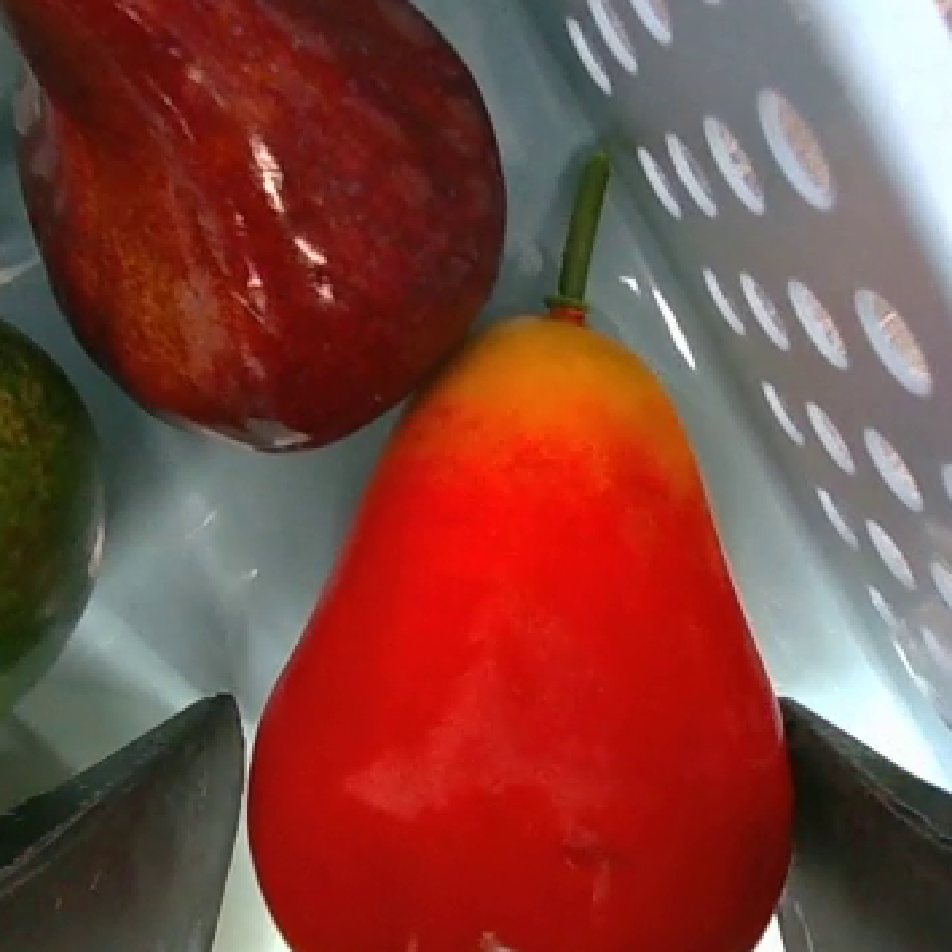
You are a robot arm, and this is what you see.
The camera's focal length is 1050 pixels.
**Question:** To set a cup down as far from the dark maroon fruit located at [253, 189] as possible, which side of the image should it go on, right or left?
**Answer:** Right.

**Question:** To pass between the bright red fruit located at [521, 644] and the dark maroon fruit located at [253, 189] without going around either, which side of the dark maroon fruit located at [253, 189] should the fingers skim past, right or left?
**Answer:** Right.

